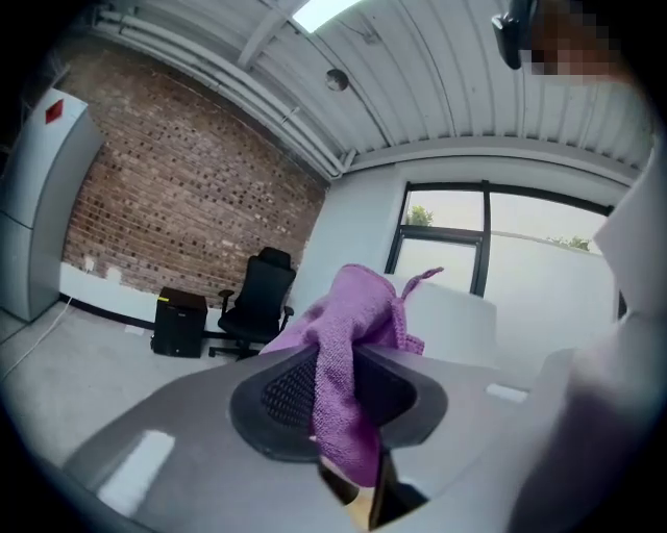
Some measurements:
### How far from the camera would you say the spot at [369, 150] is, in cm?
184.4

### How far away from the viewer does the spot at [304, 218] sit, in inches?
83.8

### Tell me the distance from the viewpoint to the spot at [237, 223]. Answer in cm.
150.3

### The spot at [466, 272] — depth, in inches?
46.7

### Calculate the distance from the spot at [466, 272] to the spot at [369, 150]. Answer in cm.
191.9

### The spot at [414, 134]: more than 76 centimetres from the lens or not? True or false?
True.

